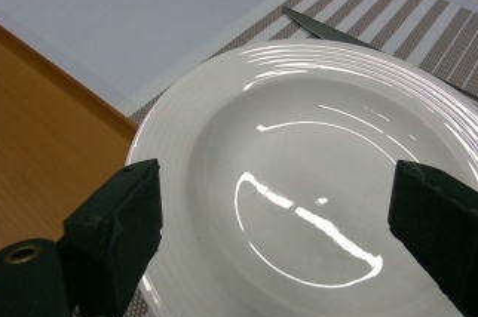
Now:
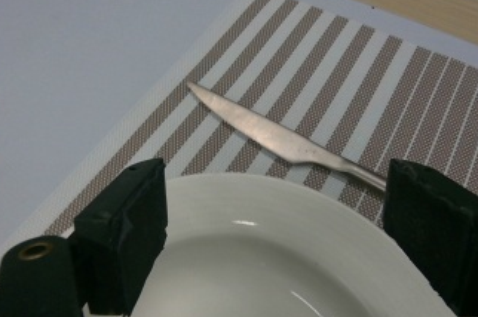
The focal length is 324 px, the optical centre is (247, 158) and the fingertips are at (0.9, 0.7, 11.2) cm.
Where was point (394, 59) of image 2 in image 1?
[443, 12]
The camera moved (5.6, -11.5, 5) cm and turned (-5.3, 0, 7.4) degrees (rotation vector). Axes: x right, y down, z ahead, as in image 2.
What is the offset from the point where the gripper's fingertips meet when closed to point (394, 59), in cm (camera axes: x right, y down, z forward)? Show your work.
In image 1: (443, 12)
Lens distortion: small
Without the rotation = (443, 12) rotated by (5.3, 0, -7.4) degrees = (430, -52)
Parallax in y = -52 - 59 = -111 px
Pixels from centre = -52 - 158 = -210 px
Depth = (focal length * move down - pixels from centre * move ahead) / parallax = (324 * (-11.5) - (-210) * 5) / (-111) = (-3726 - (-1050)) / (-111) = -2676 / (-111) = 24.1 cm
Right of the camera = (x - centre x) * depth / focal length = (394 - 247) * 24.1 / 324 = 10.9 cm
Down from the camera = (y - centre y) * depth / focal length = (59 - 158) * 24.1 / 324 = -7.4 cm
From the fingertips = (right, down, depth) - fingertips = (10.9, -7.4, 24.1) - (0.9, 0.7, 11.2) = (10.0, -8.1, 12.9) cm
Between the fingers? no
